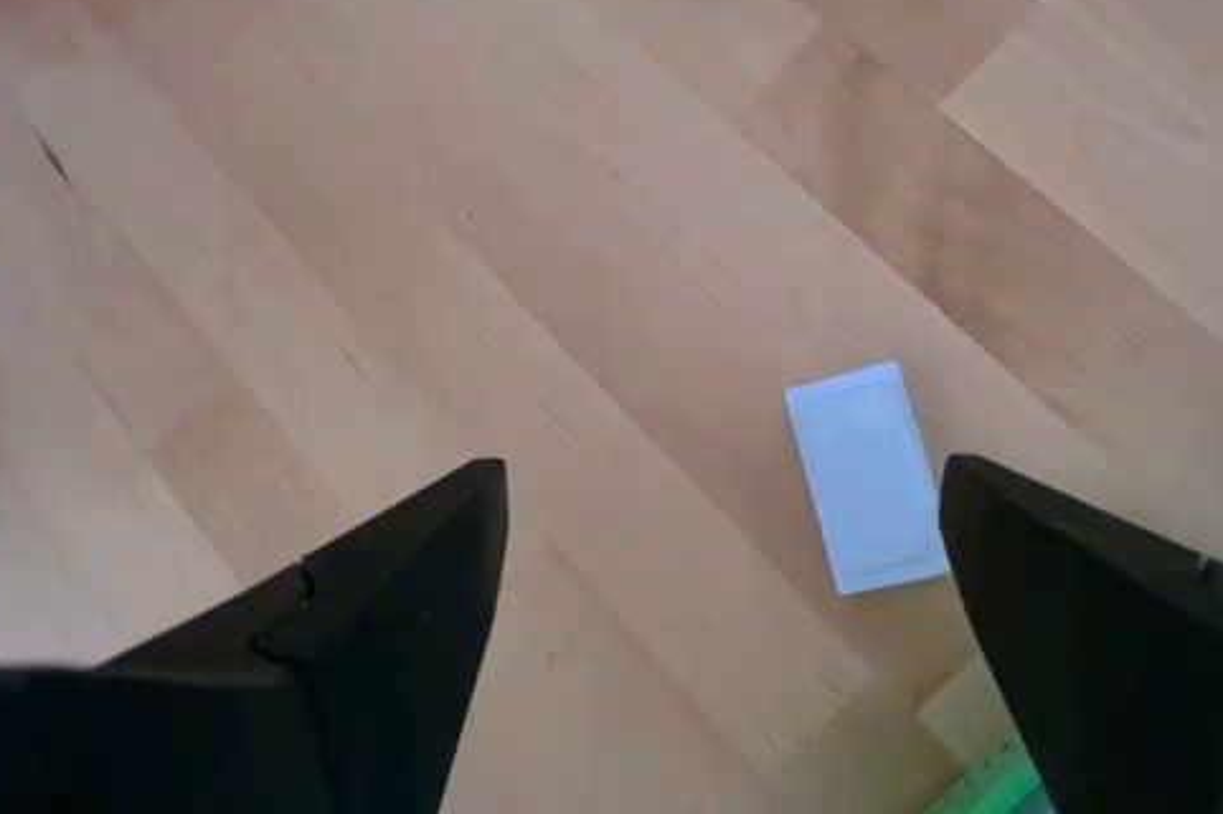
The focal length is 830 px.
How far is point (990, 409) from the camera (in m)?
0.25
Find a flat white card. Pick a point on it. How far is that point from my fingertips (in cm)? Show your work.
Where the fingertips would meet: at (735, 495), depth ≈ 10.9 cm
Flat white card: at (869, 478), depth ≈ 23.9 cm
Forward = object depth - fingertip depth = 23.9 - 10.9 = 13.0 cm
Right of the fingertips ≈ 5.1 cm
Down from the fingertips ≈ 1.7 cm
Distance = √(forward² + right² + down²) = √(13.0² + 5.1² + 1.7²) = 14.1 cm
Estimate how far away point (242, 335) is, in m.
0.30
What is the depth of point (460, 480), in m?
0.10
